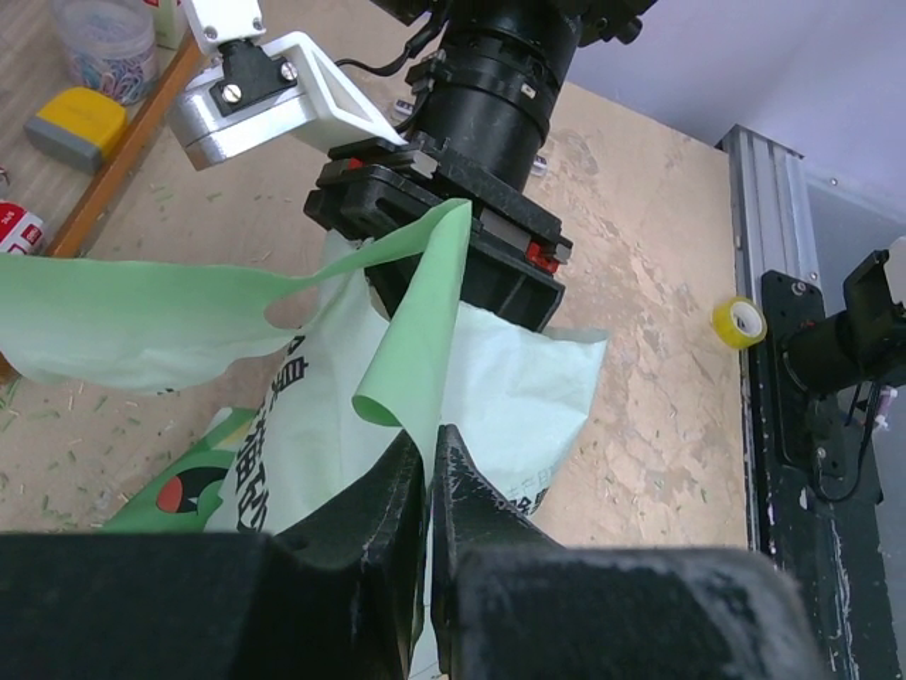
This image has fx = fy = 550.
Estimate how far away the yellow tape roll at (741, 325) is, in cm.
50.7
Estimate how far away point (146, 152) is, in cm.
39.7
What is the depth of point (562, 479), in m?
0.40
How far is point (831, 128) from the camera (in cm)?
62.6
